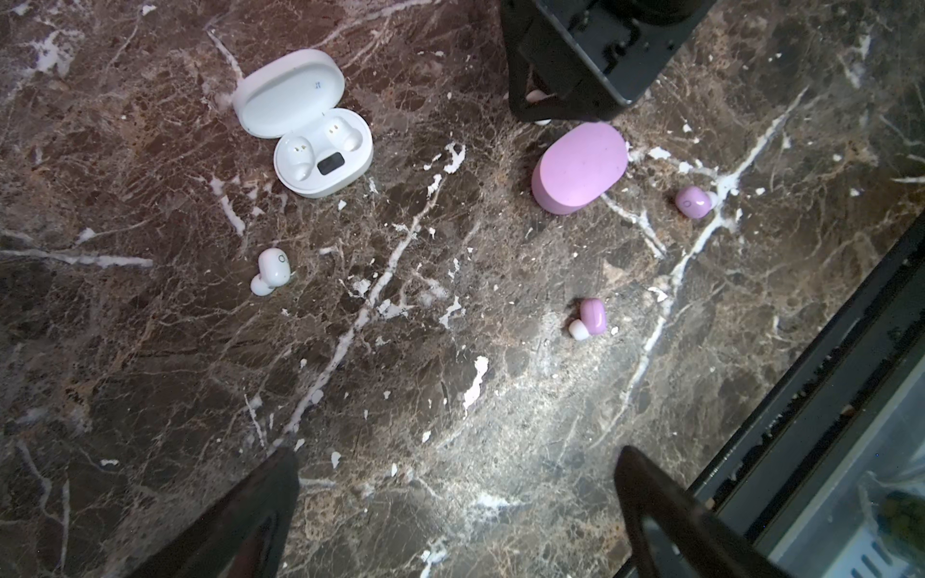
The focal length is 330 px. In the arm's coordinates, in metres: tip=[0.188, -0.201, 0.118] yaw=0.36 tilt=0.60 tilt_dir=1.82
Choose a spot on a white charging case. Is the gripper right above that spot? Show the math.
White charging case: pixel (284, 101)
Spot straight below the gripper: (437, 391)
Gap right in the image: about -0.084 m
Gap up in the image: about 0.150 m
Image right, in the arm's axes = (cos(yaw), sin(yaw)) = (cos(0.36), sin(0.36)) = (0.936, 0.352)
Image up, in the arm's axes = (-sin(yaw), cos(yaw)) = (-0.352, 0.936)
Move = gap right * image right + gap up * image up = -0.084 * (0.936, 0.352) + 0.150 * (-0.352, 0.936) = (-0.131, 0.111) m
Goal = tip + move = (0.188, -0.201) + (-0.131, 0.111) = (0.057, -0.090) m
Distance to move = sqrt((-0.131)^2 + 0.111^2) = 0.172 m
Lined up (within 0.02 m)? 0.172 >= 0.02, so no
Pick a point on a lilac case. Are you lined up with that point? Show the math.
Lilac case: pixel (583, 163)
Spot straight below the gripper: (437, 391)
Gap right in the image: about 0.087 m
Gap up in the image: about 0.129 m
Image right, in the arm's axes = (cos(yaw), sin(yaw)) = (cos(0.36), sin(0.36)) = (0.936, 0.352)
Image up, in the arm's axes = (-sin(yaw), cos(yaw)) = (-0.352, 0.936)
Move = gap right * image right + gap up * image up = 0.087 * (0.936, 0.352) + 0.129 * (-0.352, 0.936) = (0.036, 0.151) m
Goal = tip + move = (0.188, -0.201) + (0.036, 0.151) = (0.224, -0.050) m
Distance to move = sqrt(0.036^2 + 0.151^2) = 0.155 m
Lined up (within 0.02 m)? 0.155 >= 0.02, so no
